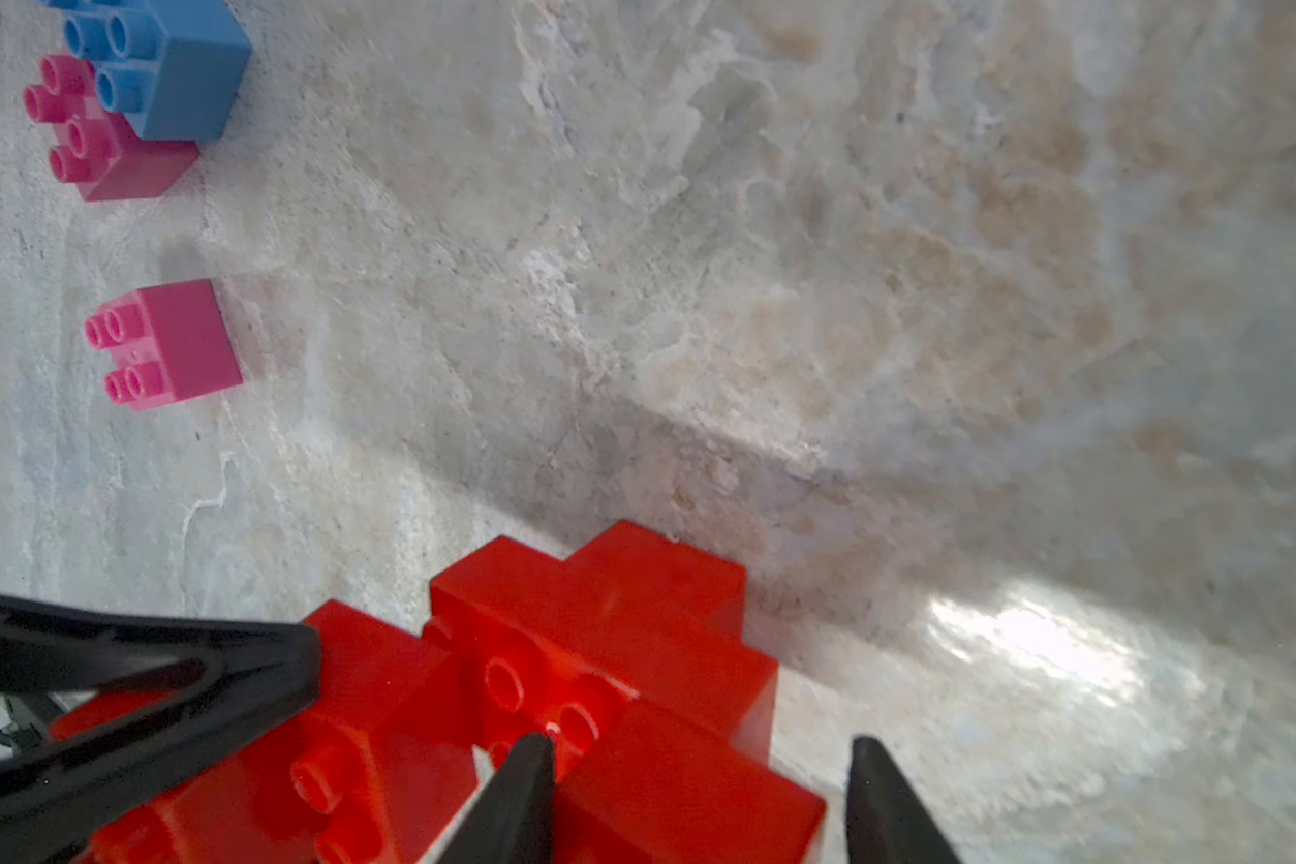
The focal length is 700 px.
Sorting the image centre and the pink brick at (x=159, y=331) by x descending, which comes first, the object or the centre?
=> the centre
To move the pink brick at (x=159, y=331) farther from the middle of the picture, which way would it have to go, right or left?
=> left
